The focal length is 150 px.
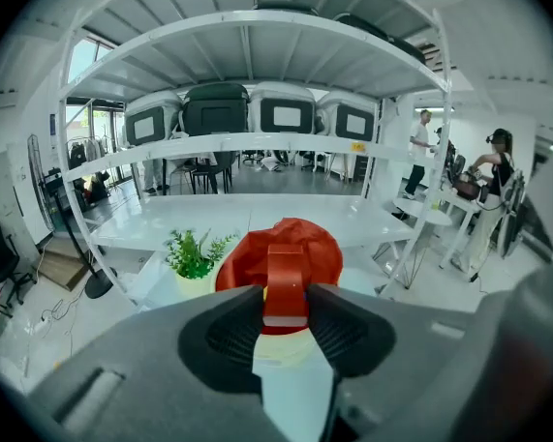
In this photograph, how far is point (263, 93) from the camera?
0.476 m

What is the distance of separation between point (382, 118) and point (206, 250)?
1.427 metres

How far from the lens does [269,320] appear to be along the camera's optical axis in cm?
9.8

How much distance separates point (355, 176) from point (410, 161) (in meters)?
2.926

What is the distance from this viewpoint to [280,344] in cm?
13.5

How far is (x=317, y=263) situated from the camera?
225mm

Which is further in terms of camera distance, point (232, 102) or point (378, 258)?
point (378, 258)

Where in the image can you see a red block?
[286,281]

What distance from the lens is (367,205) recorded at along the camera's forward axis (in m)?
1.008

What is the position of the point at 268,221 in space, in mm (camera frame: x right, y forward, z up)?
(-40, 738, 0)

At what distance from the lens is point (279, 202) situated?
95.8 centimetres

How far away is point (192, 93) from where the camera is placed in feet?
1.408

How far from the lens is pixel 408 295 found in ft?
2.988

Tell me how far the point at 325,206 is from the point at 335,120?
1.775 ft

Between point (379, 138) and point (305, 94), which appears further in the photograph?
point (379, 138)

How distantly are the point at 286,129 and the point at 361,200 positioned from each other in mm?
889

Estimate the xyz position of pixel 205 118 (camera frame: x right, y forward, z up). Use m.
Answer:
(-0.295, 0.489, 0.415)

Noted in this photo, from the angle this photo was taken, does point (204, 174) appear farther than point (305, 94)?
Yes
